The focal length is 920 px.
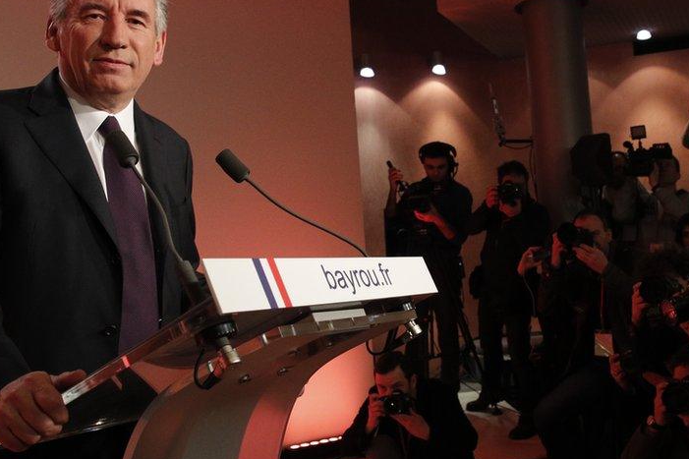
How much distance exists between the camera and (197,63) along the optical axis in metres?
4.17

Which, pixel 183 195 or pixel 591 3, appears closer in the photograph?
pixel 183 195

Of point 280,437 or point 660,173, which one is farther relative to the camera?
point 660,173

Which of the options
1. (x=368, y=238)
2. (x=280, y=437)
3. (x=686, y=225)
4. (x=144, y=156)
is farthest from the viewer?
(x=368, y=238)

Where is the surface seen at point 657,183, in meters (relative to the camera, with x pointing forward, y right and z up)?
(5.14, 1.74, 0.26)

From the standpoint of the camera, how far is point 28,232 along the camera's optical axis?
1297 millimetres

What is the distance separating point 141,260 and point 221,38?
306 centimetres

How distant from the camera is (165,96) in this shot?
160 inches

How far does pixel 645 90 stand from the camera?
24.4ft

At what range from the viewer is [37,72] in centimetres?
376

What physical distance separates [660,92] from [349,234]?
4009mm

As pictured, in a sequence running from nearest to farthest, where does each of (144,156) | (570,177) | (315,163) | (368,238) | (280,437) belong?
(280,437)
(144,156)
(315,163)
(570,177)
(368,238)

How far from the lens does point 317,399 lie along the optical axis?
4.36m

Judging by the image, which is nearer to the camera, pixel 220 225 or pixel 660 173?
pixel 220 225

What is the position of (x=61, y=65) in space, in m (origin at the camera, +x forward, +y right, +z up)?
(1.50, -0.47, 0.27)

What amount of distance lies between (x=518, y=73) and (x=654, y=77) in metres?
1.07

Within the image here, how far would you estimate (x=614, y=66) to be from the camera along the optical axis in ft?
24.5

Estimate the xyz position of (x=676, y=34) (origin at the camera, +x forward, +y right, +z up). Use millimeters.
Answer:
(7263, 2617, 1534)

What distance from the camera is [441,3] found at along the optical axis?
5847 millimetres

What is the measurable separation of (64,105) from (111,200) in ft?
0.60

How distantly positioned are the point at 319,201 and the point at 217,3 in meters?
1.06

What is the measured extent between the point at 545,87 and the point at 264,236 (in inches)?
84.9

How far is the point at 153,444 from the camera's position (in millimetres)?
1066
